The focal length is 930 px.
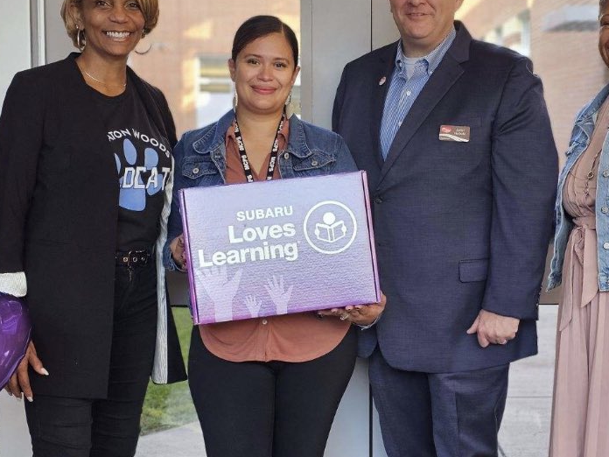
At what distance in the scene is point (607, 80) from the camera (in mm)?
2825

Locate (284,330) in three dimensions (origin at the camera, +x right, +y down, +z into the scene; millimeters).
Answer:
(-47, 250, 2291)

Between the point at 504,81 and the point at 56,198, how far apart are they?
1.18 meters

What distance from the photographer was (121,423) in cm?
250

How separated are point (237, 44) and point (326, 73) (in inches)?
23.0

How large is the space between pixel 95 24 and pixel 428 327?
1.15m

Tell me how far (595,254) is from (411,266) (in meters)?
0.47

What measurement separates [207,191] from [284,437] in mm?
662

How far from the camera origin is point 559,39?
2.79 metres

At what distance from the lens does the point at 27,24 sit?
285 cm

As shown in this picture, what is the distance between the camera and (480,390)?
8.08ft

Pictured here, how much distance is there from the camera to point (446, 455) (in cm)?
248

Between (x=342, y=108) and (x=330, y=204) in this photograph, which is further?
(x=342, y=108)

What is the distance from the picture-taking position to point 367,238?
2.17 m

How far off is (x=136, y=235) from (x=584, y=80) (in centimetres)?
145

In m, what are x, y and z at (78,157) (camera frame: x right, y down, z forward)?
(-0.55, -0.17, 2.29)

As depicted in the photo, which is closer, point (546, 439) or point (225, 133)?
point (225, 133)

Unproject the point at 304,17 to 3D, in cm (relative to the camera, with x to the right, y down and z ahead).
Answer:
(0, -65, 285)

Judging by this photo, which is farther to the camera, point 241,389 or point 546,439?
point 546,439

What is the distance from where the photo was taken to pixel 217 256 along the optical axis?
215 centimetres

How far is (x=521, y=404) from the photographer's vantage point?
296 centimetres
